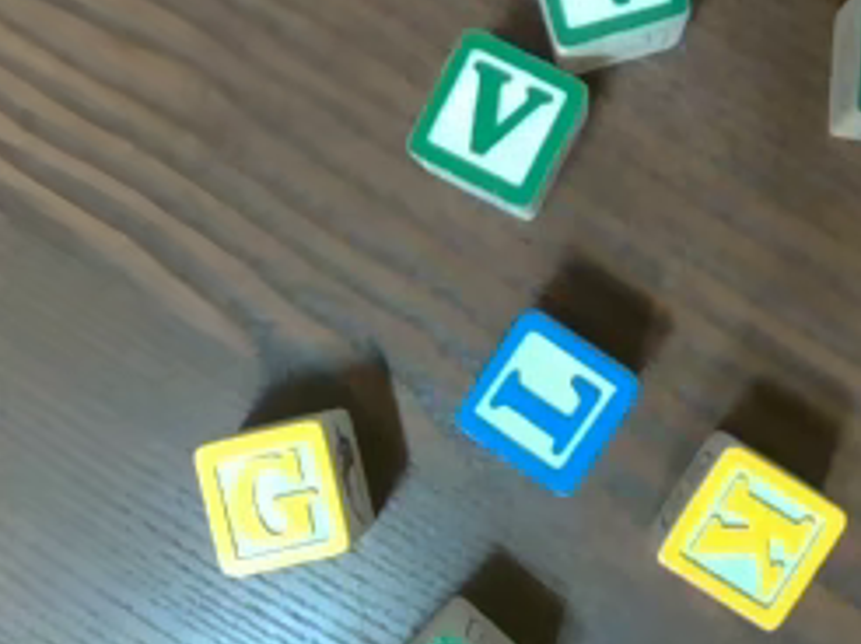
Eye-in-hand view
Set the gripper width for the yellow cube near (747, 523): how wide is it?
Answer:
0.034 meters
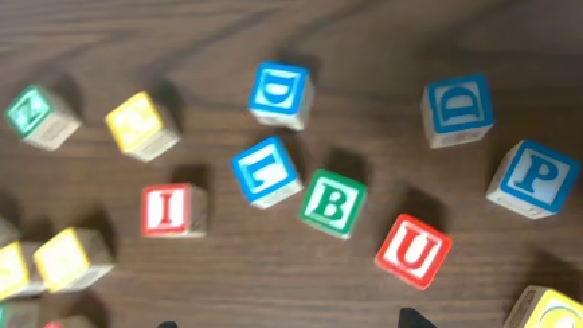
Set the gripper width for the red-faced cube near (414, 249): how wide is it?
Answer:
0.030 meters
